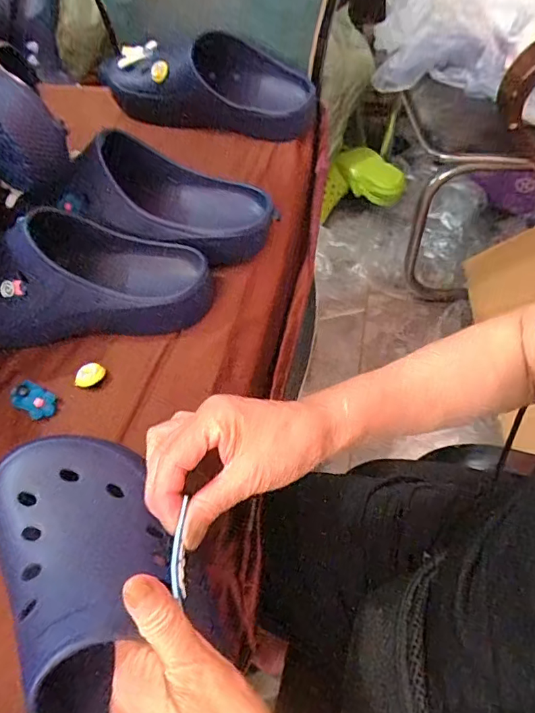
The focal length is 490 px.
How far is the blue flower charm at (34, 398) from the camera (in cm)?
40.2
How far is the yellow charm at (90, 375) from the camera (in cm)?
41.2
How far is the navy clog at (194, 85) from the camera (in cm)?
63.5
